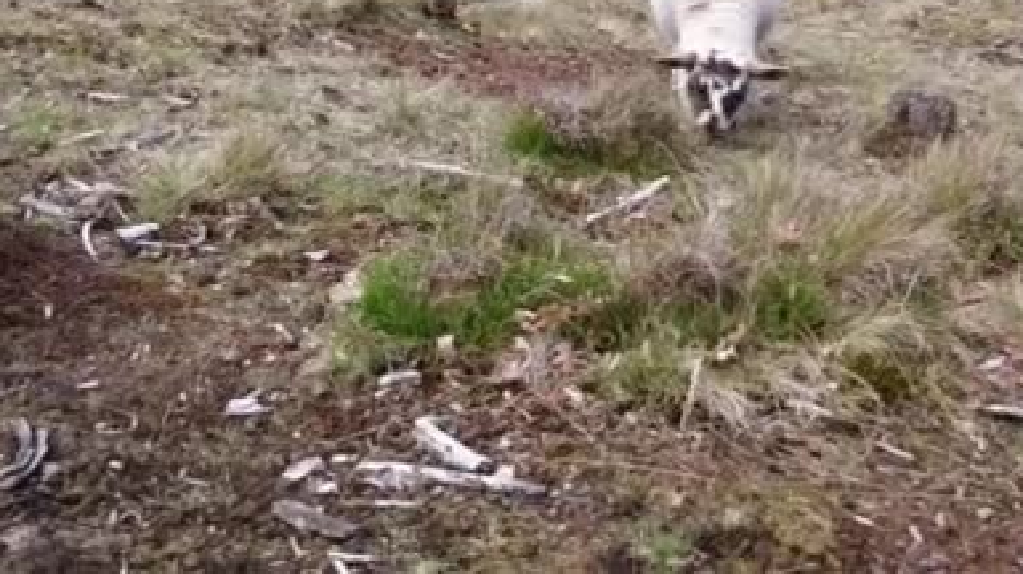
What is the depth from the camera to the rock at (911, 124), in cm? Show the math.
Edges: (864, 143), (958, 112)
Actual size across the view ≈ 39.9 cm
Size in pixels = sqrt((958 - 864)^2 + (143 - 112)^2) = 99 px
Focal length ≈ 1750 px
Distance = focal length * actual size / size in pixels = 1750 * 39.9 / 99 = 705.3 cm
